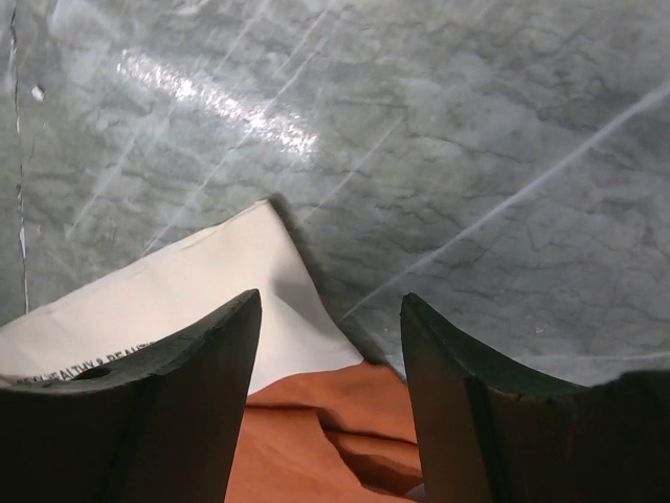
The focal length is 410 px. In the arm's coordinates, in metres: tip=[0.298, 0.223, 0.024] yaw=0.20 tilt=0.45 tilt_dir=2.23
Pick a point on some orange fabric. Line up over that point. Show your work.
Orange fabric: pixel (327, 437)
Where the gripper would land: (336, 283)
Gap right in the image ≈ -0.005 m
Gap up in the image ≈ -0.087 m
Image right, in the arm's axes = (cos(yaw), sin(yaw)) = (cos(0.20), sin(0.20)) = (0.980, 0.199)
Image up, in the arm's axes = (-sin(yaw), cos(yaw)) = (-0.199, 0.980)
Move = gap right * image right + gap up * image up = -0.005 * (0.980, 0.199) + (-0.087) * (-0.199, 0.980) = (0.012, -0.086) m
Target = tip + move = (0.298, 0.223) + (0.012, -0.086) = (0.310, 0.137) m
Distance to move = sqrt(0.012^2 + (-0.086)^2) = 0.087 m
Already lined up (within 0.02 m)? 0.087 >= 0.02, so no
